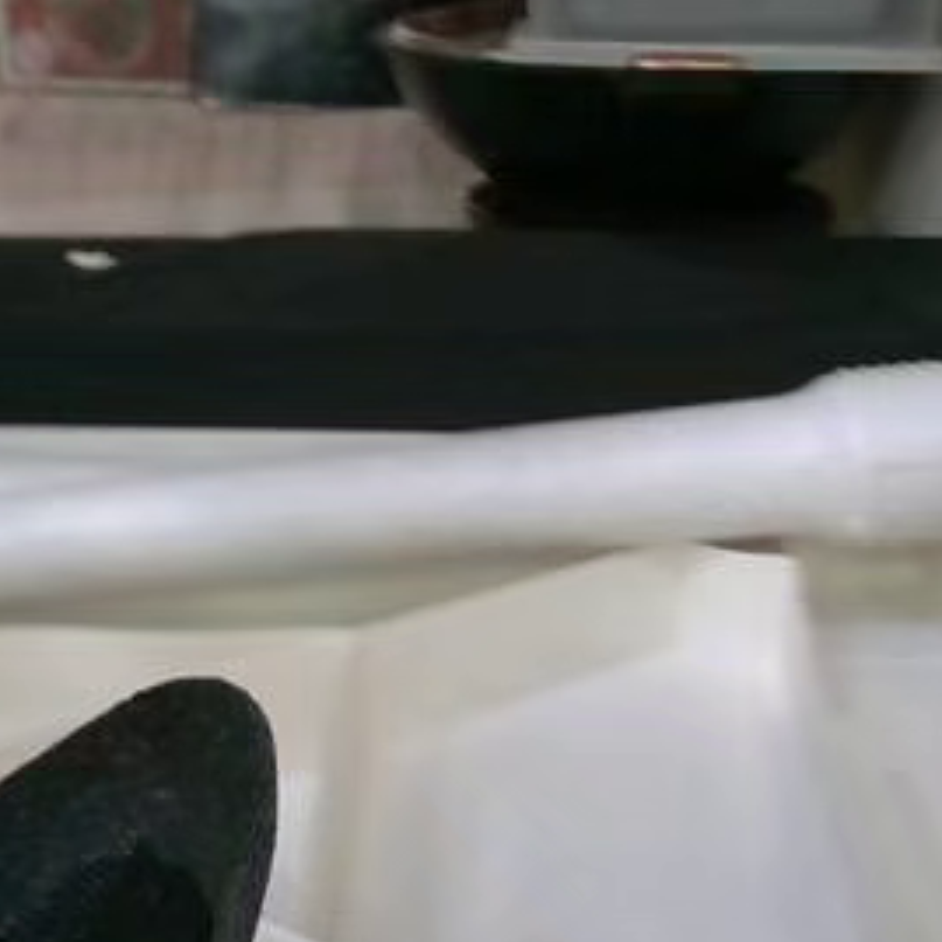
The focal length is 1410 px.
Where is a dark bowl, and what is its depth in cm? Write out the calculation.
Location: (670, 131)
Endpoints: (396, 75), (815, 157)
Span in the image = √((815 - 396)² + (157 - 75)²) = 427 px
Actual span ≈ 27.7 cm
Distance = focal length · actual span / span in the image = 1410 · 27.7 / 427 = 91.5 cm
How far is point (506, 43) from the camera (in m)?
0.883
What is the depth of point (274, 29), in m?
1.087
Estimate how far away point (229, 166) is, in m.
1.112
